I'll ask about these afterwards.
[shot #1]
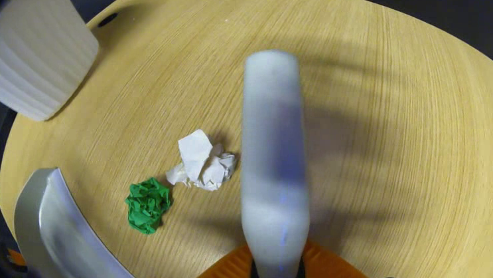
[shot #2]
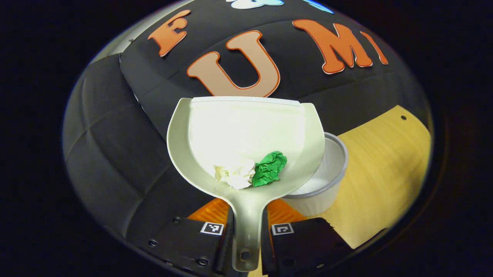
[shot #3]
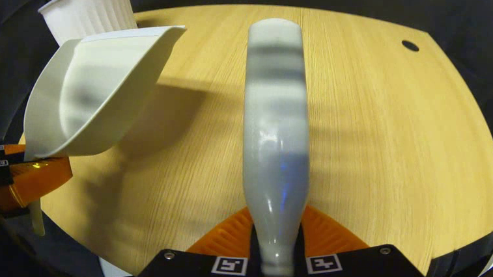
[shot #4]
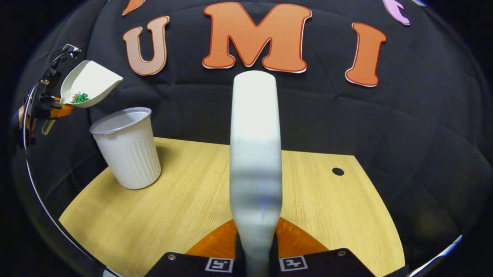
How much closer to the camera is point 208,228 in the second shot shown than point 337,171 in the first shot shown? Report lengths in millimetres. 94mm
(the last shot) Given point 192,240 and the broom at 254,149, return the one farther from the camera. point 192,240
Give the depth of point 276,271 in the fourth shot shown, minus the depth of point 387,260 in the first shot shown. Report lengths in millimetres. -62mm
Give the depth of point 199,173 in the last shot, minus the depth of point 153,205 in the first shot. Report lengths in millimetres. 283mm
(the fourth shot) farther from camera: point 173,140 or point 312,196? point 173,140
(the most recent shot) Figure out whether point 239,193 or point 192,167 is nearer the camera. point 239,193
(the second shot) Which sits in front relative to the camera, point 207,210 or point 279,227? point 279,227
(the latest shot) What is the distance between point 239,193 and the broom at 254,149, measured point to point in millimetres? 33mm
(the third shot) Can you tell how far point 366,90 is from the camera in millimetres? 231mm
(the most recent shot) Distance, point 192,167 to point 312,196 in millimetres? 340mm
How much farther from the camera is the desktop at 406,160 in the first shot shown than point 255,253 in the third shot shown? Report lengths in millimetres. 52mm
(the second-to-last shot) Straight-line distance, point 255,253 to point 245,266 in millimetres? 16mm
